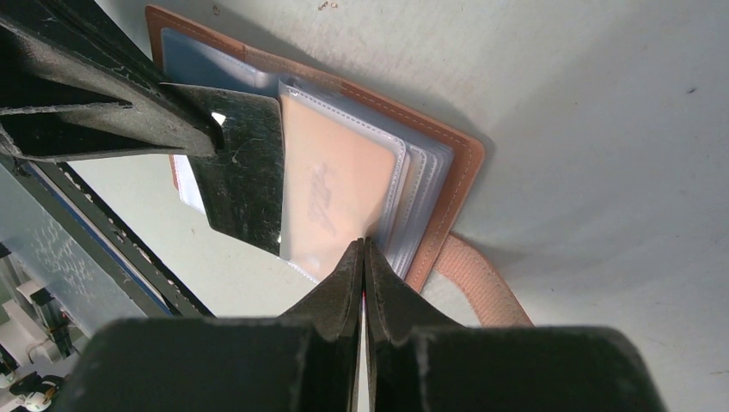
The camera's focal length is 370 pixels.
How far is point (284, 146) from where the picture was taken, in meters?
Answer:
~0.152 m.
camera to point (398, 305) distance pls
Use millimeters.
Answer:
~83 mm.
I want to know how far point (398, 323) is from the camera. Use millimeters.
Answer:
~72 mm.
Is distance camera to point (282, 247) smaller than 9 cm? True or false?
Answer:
False.
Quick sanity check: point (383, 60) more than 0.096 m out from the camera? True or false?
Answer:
True.
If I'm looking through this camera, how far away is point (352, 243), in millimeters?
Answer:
~142 mm.
